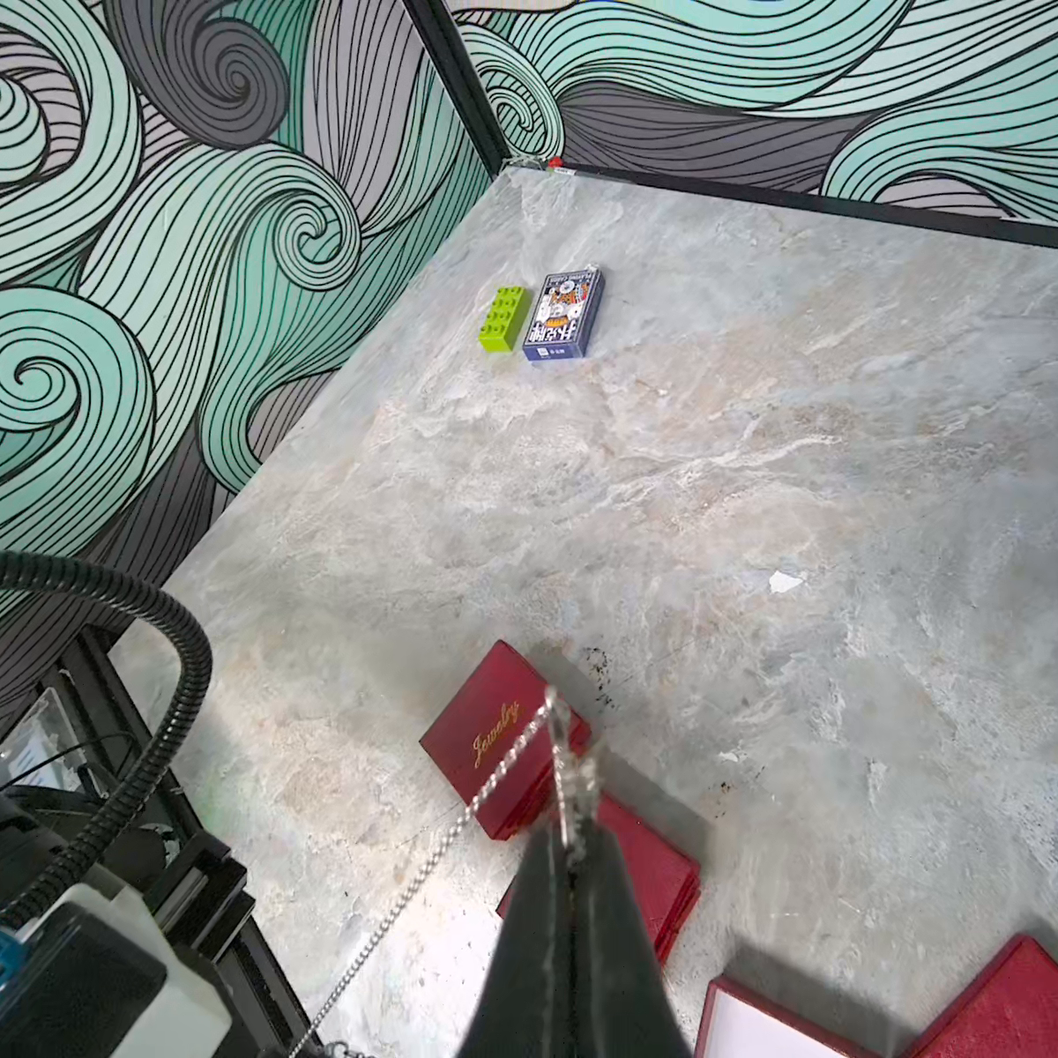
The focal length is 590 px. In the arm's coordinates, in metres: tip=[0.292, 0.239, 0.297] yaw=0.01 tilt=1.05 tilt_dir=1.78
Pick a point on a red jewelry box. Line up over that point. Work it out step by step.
Red jewelry box: at (659, 868)
Where the gripper would land: (569, 862)
Gap right in the picture: about -0.039 m (as if seen from straight overhead; perspective puts the point's pixel right of the landing spot)
Gap up in the picture: about 0.012 m
Picture right, in the arm's axes = (cos(yaw), sin(yaw)) = (cos(0.01), sin(0.01)) = (1.000, 0.010)
Picture up, in the arm's axes = (-sin(yaw), cos(yaw)) = (-0.010, 1.000)
Move = gap right * picture right + gap up * picture up = -0.039 * (1.000, 0.010) + 0.012 * (-0.010, 1.000) = (-0.039, 0.012) m
Goal = tip + move = (0.292, 0.239) + (-0.039, 0.012) = (0.253, 0.251) m
Length of the move = sqrt((-0.039)^2 + 0.012^2) = 0.041 m
Already lined up (within 0.02 m)? 0.041 >= 0.02, so no
